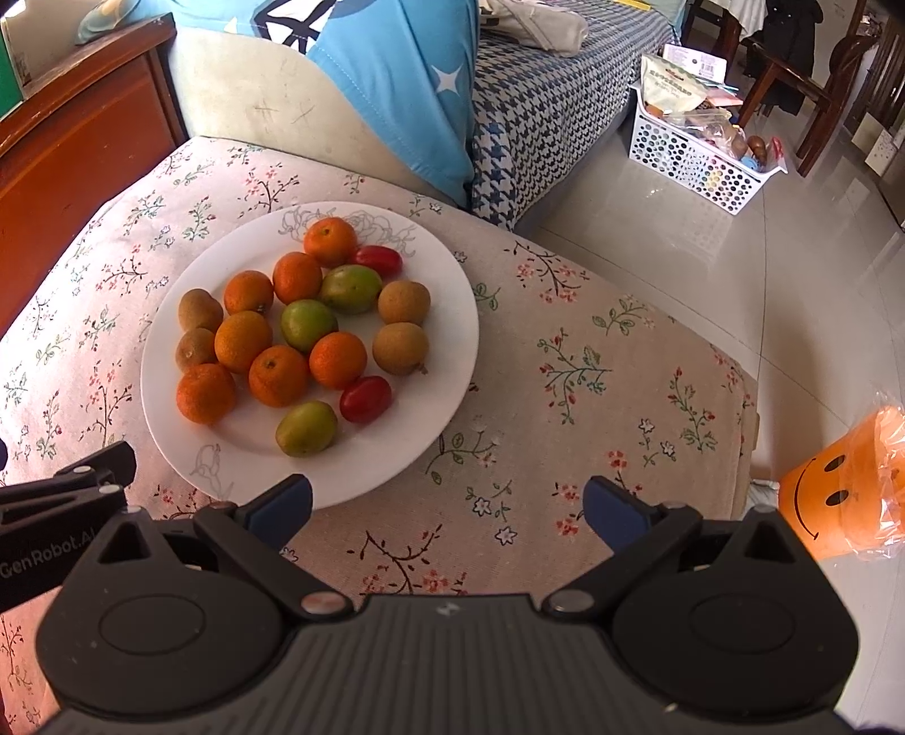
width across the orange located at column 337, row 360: 0.030 metres.
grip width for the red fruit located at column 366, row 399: 0.027 metres.
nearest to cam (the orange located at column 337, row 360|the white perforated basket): The orange.
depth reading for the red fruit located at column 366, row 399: 0.199 metres.
